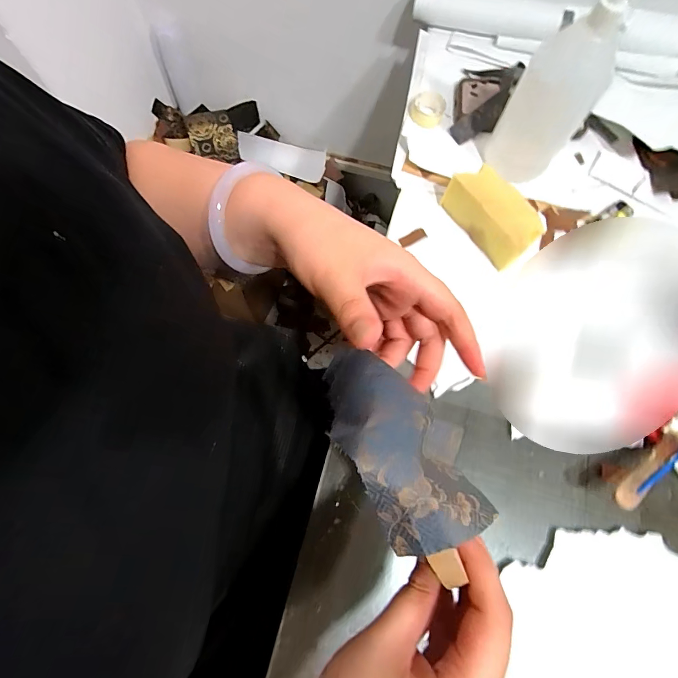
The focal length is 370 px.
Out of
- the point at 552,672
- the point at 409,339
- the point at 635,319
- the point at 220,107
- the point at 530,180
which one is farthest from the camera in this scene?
the point at 220,107

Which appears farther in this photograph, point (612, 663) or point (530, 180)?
point (530, 180)

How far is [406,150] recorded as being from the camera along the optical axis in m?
0.46

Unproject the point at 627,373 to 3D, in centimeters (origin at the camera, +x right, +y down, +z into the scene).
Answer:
(29.9, 3.6, 38.7)

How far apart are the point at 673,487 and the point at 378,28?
71.6cm

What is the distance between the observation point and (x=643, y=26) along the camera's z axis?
47.9 cm

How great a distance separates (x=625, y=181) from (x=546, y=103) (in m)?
0.16

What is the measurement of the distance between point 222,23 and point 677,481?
0.84m

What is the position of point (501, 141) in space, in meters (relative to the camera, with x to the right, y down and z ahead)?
(0.193, -0.235, 0.444)

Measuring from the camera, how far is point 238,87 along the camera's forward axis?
720 millimetres

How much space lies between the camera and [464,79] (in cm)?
49.5

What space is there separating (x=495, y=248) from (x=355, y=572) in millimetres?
351

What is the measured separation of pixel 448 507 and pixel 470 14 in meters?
0.65

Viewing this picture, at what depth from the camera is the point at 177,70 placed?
73.7 centimetres

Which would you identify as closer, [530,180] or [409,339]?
[409,339]

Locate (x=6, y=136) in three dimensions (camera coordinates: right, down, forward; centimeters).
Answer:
(-15.8, -9.6, 17.8)

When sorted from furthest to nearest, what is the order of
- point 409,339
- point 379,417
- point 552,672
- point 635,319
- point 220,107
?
point 220,107 > point 635,319 > point 552,672 > point 409,339 > point 379,417

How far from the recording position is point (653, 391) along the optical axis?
1.234 feet

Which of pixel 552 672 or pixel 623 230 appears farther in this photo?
pixel 623 230

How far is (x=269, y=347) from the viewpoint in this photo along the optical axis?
0.44m

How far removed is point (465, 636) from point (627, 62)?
0.67m

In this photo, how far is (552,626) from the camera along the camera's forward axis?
317 millimetres

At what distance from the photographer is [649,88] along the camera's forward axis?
1.583ft
